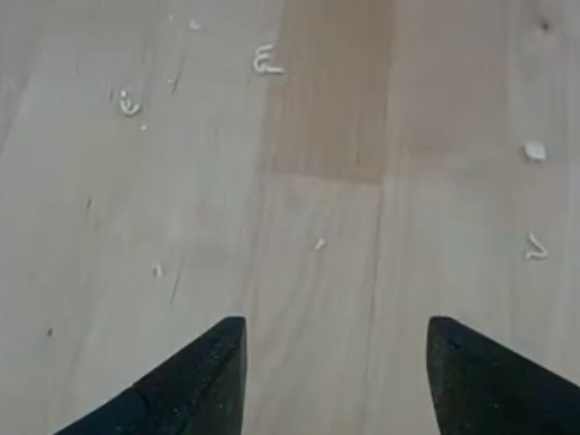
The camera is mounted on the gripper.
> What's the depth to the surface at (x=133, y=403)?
Approximately 0.068 m
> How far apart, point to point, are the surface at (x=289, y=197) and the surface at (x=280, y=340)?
Approximately 0.054 m
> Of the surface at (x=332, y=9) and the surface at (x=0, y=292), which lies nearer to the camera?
The surface at (x=0, y=292)
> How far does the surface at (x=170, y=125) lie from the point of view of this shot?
Approximately 0.220 m
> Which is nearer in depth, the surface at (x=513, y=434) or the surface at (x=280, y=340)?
The surface at (x=513, y=434)
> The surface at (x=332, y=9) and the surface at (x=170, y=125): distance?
Approximately 0.089 m
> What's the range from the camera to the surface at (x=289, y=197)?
Approximately 0.211 m
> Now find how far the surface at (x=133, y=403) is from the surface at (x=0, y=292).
Approximately 0.147 m
